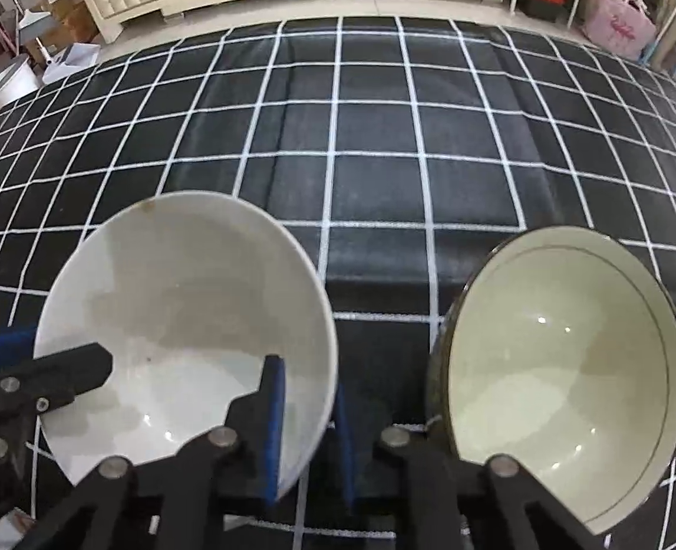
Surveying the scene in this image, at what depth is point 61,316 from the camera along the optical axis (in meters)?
0.10

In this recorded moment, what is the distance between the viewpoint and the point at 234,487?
64mm

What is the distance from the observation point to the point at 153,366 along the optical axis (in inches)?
5.27

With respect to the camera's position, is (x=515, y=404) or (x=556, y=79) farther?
(x=556, y=79)

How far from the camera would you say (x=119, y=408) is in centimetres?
11.7

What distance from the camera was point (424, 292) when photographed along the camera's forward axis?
152 millimetres

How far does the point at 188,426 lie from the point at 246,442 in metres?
0.07

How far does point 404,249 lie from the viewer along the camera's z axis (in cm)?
16.1

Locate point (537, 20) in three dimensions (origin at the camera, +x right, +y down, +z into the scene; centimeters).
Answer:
(80.8, -97.6, 98.4)

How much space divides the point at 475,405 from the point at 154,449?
4.94 inches

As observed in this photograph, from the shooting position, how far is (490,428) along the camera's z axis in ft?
0.40

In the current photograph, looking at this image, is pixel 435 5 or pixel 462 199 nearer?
pixel 462 199

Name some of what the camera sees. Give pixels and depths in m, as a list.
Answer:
- plain white bowl [188, 298]: 0.136 m

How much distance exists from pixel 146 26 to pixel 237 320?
161.3 centimetres

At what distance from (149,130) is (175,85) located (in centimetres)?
4.9

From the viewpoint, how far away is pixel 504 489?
2.41 inches

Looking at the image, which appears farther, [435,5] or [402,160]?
[435,5]

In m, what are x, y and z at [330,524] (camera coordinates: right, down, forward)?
(-0.001, 0.097, 0.116)
